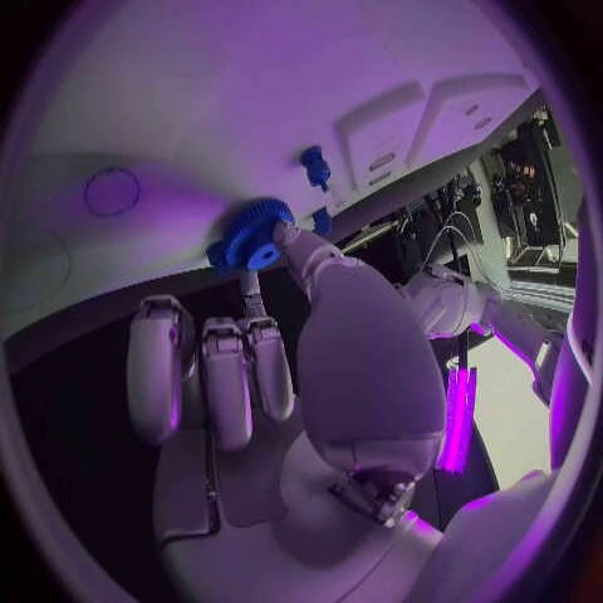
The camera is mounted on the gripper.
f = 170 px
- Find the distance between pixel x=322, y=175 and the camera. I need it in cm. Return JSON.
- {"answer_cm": 8.9}
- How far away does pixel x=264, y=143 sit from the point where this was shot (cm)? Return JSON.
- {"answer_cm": 6.7}
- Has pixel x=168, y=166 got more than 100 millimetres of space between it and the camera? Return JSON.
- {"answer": false}
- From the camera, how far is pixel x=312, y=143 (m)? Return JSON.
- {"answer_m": 0.080}
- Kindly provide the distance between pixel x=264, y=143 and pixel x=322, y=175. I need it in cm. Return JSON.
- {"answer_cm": 3.7}
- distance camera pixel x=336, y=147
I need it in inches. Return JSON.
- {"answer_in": 3.5}
